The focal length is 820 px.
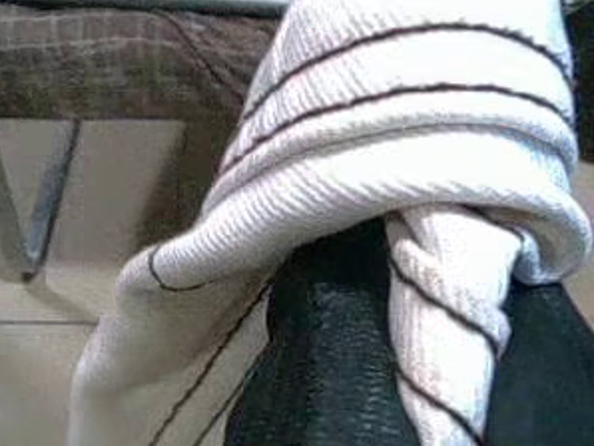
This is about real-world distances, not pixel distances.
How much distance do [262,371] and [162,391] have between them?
0.053m

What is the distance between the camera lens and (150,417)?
0.379 feet

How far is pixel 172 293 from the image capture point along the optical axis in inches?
3.78

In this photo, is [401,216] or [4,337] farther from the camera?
[4,337]

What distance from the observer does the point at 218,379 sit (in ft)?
0.344

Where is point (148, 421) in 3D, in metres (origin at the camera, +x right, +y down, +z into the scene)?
(-0.021, 0.028, 0.116)

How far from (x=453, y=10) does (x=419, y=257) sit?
23mm

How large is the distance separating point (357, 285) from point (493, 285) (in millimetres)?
11

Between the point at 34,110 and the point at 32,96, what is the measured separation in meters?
0.020

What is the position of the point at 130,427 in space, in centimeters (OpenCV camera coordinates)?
(-2.4, 3.0, 11.8)

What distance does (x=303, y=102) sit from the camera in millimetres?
71

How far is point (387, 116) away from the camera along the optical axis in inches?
2.59

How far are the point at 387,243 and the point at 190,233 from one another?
0.086ft

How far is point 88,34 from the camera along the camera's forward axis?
77.7cm

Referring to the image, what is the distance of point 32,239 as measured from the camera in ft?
3.566

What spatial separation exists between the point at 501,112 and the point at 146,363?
6.4 cm

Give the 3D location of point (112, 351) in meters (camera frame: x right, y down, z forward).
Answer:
(-0.025, 0.018, 0.113)

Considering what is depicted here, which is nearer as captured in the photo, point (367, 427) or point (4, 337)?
point (367, 427)

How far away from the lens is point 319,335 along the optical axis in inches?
2.46

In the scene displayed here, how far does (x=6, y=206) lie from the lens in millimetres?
947
